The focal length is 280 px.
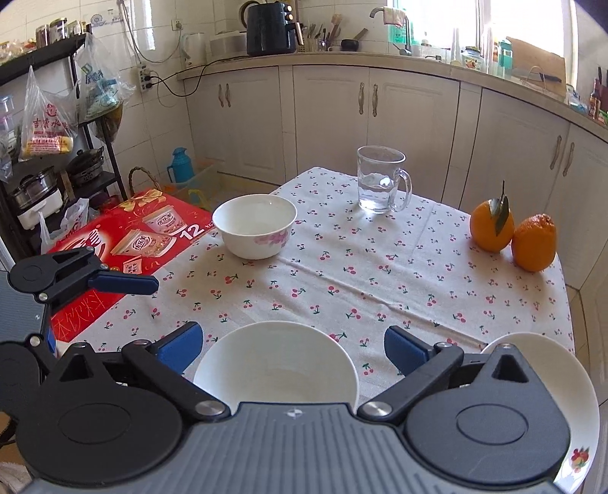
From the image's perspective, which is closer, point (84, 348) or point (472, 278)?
point (84, 348)

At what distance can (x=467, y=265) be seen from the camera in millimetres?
355

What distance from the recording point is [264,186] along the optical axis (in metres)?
1.65

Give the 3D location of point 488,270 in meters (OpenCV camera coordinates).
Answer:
(0.285, 0.014, 0.345)

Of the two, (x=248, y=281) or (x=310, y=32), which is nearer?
(x=248, y=281)

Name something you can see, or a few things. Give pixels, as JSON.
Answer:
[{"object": "top plate", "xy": [566, 380]}]

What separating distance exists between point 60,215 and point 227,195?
3.464ft

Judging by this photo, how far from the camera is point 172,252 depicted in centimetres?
44.1

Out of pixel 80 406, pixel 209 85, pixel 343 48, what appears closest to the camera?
pixel 80 406

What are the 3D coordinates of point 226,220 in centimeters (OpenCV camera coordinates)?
(-9.5, -5.5, 38.3)

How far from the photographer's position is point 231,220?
15.42 inches

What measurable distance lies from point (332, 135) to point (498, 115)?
0.75 meters

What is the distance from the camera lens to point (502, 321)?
276mm

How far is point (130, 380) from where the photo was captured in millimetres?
75

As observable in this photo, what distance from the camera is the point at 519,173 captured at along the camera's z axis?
800 millimetres

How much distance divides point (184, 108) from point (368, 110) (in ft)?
4.05

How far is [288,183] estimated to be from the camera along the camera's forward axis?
555 mm

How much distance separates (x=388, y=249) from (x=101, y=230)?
0.57 meters
